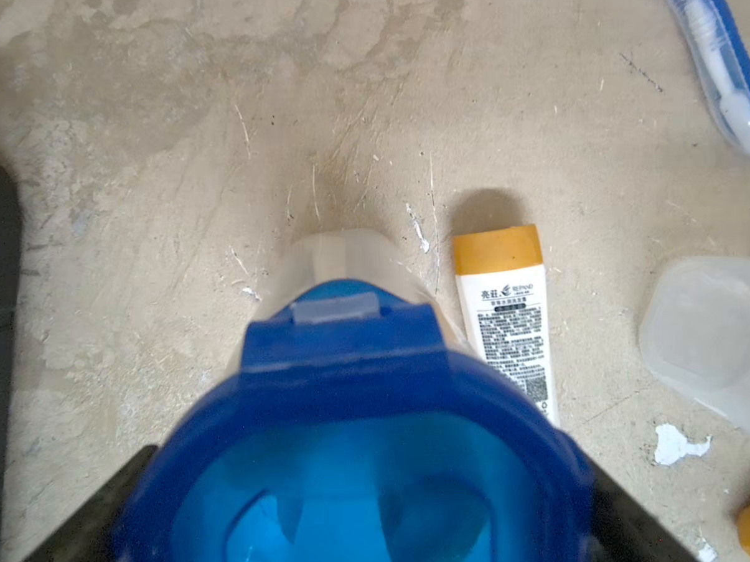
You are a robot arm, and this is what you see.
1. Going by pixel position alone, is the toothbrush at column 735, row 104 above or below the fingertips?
In the frame, the toothbrush at column 735, row 104 is above the fingertips.
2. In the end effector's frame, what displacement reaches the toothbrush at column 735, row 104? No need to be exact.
Shift 0.18 metres right, 0.05 metres up and 0.15 metres forward.
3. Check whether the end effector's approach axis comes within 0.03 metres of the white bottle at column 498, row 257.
Nope
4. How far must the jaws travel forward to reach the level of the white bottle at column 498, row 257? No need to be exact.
Approximately 0.11 metres.
